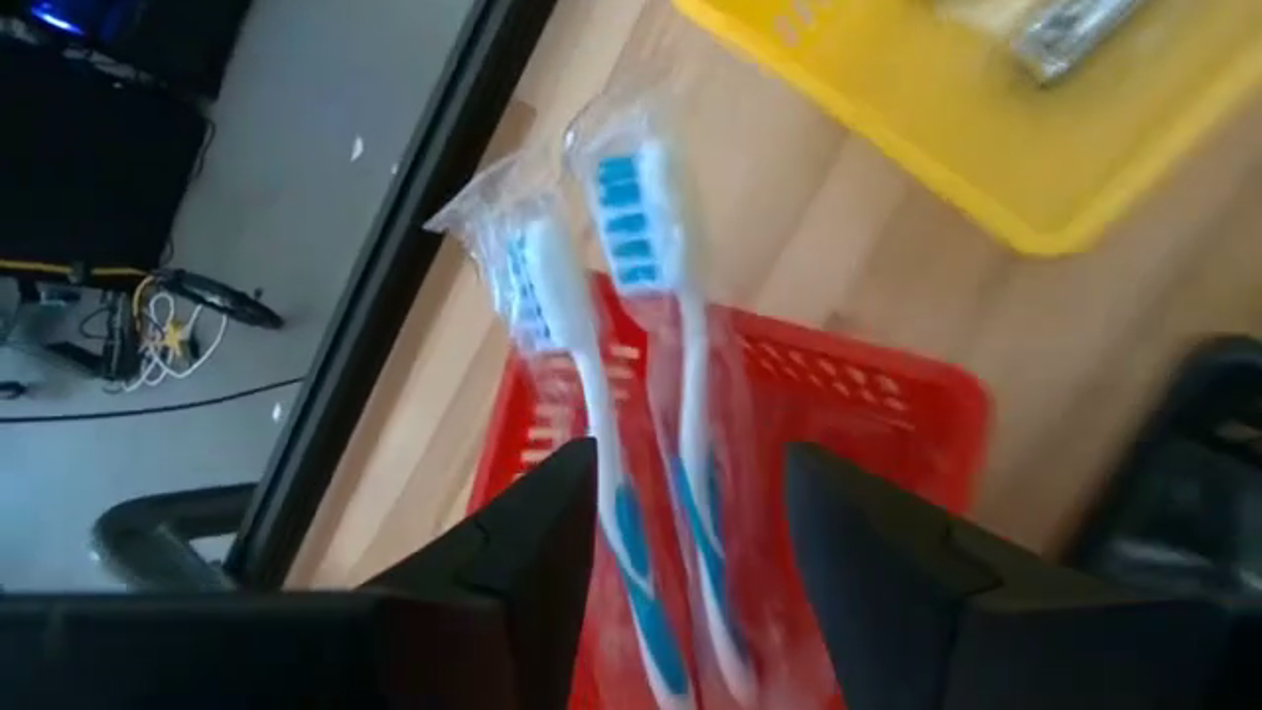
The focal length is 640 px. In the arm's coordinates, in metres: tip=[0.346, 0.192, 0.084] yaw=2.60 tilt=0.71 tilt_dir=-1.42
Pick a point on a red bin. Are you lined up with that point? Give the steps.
Red bin: at (866, 426)
Spot straight below the gripper: (818, 472)
Offset right in the image ~ 0.020 m
Offset up in the image ~ 0.010 m
Image right, in the arm's axes = (cos(yaw), sin(yaw)) = (cos(2.60), sin(2.60)) = (-0.857, 0.516)
Image up, in the arm's axes = (-sin(yaw), cos(yaw)) = (-0.516, -0.857)
Move = offset right * image right + offset up * image up = 0.020 * (-0.857, 0.516) + 0.010 * (-0.516, -0.857) = (-0.022, 0.002) m
Goal = tip + move = (0.346, 0.192) + (-0.022, 0.002) = (0.324, 0.194) m
Length of the move = sqrt((-0.022)**2 + 0.002**2) = 0.022 m
Lined up (within 0.02 m)? 0.022 >= 0.02, so no
